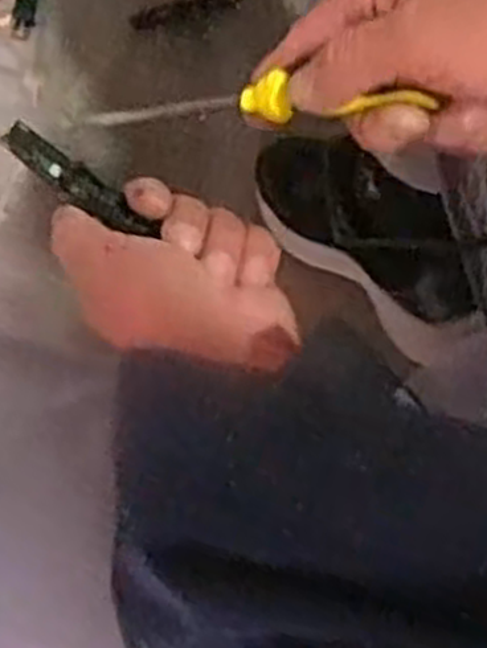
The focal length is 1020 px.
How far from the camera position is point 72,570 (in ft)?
1.283

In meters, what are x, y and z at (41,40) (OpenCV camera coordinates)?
(-0.188, -0.263, 0.921)

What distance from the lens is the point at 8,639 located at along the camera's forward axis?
0.378 metres

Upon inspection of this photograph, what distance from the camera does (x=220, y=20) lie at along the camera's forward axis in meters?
0.881

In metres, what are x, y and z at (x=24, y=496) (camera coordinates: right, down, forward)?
(-0.084, 0.065, 0.401)

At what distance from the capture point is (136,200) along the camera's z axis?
0.418 meters

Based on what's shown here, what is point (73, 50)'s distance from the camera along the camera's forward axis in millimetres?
915

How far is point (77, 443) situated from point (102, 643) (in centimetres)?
8.0

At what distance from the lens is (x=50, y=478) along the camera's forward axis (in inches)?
16.08

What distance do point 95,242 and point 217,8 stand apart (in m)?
0.538

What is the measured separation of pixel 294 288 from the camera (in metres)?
0.851

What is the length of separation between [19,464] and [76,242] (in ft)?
0.294

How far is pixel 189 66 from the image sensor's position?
893 mm

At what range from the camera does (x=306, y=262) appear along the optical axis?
841 mm

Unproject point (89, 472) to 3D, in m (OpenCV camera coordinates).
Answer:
(-0.061, 0.058, 0.416)
